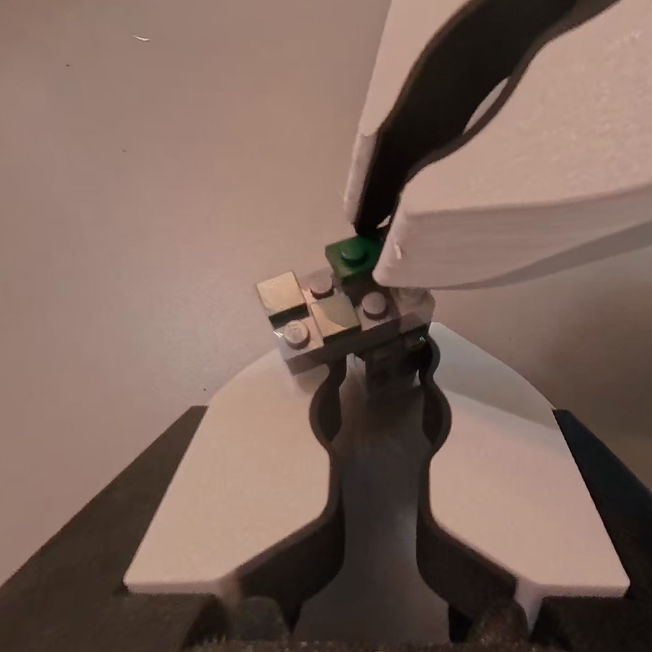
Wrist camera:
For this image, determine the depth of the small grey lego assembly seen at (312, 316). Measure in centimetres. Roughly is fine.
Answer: 9 centimeters
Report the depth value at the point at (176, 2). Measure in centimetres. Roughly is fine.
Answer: 24 centimeters
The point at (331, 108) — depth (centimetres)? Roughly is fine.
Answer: 21 centimeters
